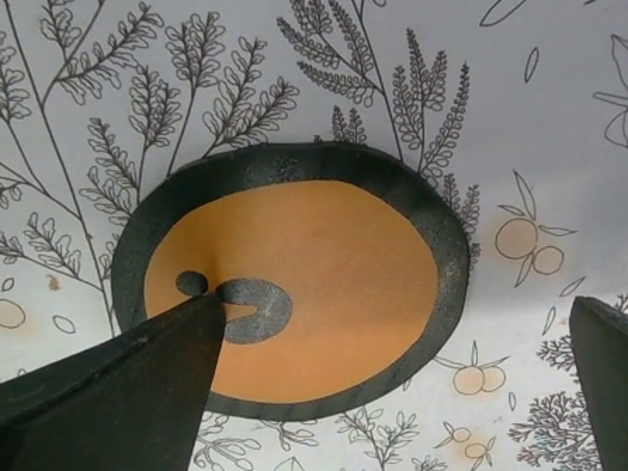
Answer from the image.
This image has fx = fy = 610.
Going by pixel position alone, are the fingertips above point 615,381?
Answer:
yes
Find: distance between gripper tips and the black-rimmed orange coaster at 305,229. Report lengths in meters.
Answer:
0.029 meters
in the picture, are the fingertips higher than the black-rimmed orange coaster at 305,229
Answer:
no
